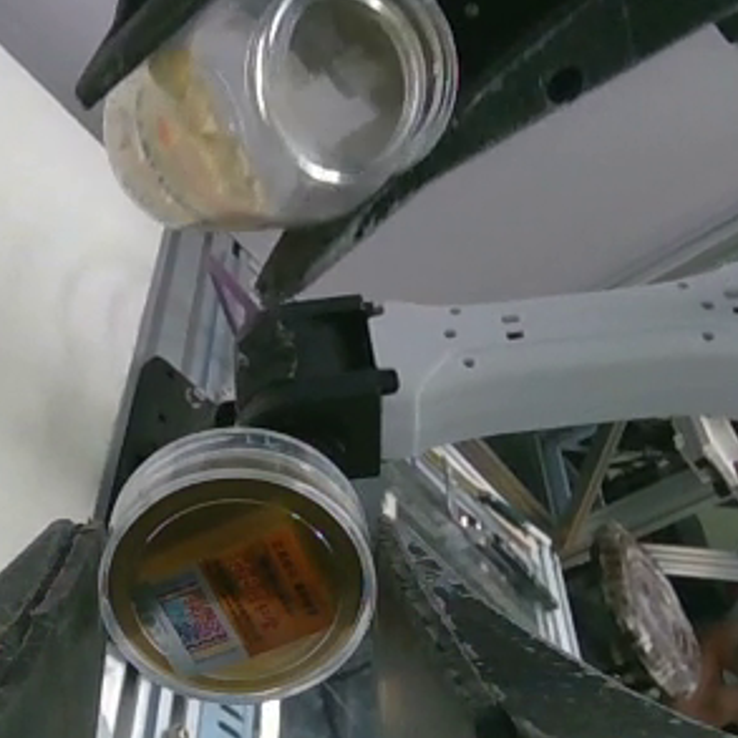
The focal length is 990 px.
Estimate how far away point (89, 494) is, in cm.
49.4
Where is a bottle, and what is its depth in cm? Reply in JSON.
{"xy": [308, 86], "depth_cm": 16.5}
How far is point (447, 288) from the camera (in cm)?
80.0
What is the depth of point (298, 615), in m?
0.14
